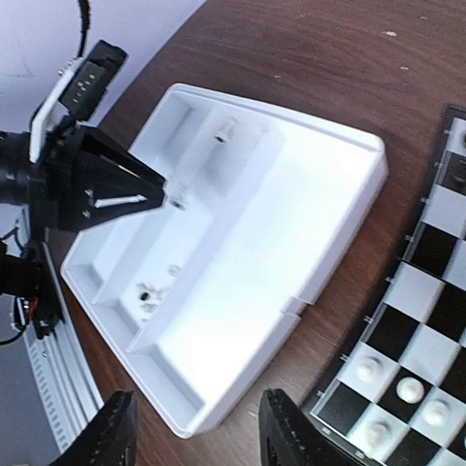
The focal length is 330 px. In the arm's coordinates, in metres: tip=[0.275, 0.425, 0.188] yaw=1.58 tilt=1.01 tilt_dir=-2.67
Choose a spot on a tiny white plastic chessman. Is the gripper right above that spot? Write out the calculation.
Tiny white plastic chessman: pixel (409, 390)
Spot straight below the gripper: (325, 381)
Offset right in the picture ~ 0.060 m
Offset up in the picture ~ -0.016 m
Picture right, in the arm's axes = (cos(yaw), sin(yaw)) = (cos(1.58), sin(1.58)) = (-0.009, 1.000)
Picture up, in the arm's axes = (-sin(yaw), cos(yaw)) = (-1.000, -0.009)
Move = offset right * picture right + offset up * picture up = 0.060 * (-0.009, 1.000) + (-0.016) * (-1.000, -0.009) = (0.015, 0.060) m
Goal = tip + move = (0.275, 0.425) + (0.015, 0.060) = (0.290, 0.485) m
Distance to move = sqrt(0.015**2 + 0.060**2) = 0.062 m
Lined up (within 0.02 m)? 0.062 >= 0.02, so no
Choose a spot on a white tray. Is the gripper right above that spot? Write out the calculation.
White tray: pixel (195, 286)
Spot straight below the gripper: (325, 381)
Offset right in the picture ~ -0.118 m
Offset up in the picture ~ 0.097 m
Picture right, in the arm's axes = (cos(yaw), sin(yaw)) = (cos(1.58), sin(1.58)) = (-0.009, 1.000)
Picture up, in the arm's axes = (-sin(yaw), cos(yaw)) = (-1.000, -0.009)
Move = offset right * picture right + offset up * picture up = -0.118 * (-0.009, 1.000) + 0.097 * (-1.000, -0.009) = (-0.096, -0.119) m
Goal = tip + move = (0.275, 0.425) + (-0.096, -0.119) = (0.179, 0.306) m
Distance to move = sqrt((-0.096)**2 + (-0.119)**2) = 0.153 m
Lined up (within 0.02 m)? 0.153 >= 0.02, so no
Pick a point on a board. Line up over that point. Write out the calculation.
Board: pixel (428, 324)
Spot straight below the gripper: (325, 381)
Offset right in the picture ~ 0.079 m
Offset up in the picture ~ 0.026 m
Picture right, in the arm's axes = (cos(yaw), sin(yaw)) = (cos(1.58), sin(1.58)) = (-0.009, 1.000)
Picture up, in the arm's axes = (-sin(yaw), cos(yaw)) = (-1.000, -0.009)
Move = offset right * picture right + offset up * picture up = 0.079 * (-0.009, 1.000) + 0.026 * (-1.000, -0.009) = (-0.027, 0.079) m
Goal = tip + move = (0.275, 0.425) + (-0.027, 0.079) = (0.248, 0.504) m
Distance to move = sqrt((-0.027)**2 + 0.079**2) = 0.083 m
Lined up already (within 0.02 m)? 0.083 >= 0.02, so no
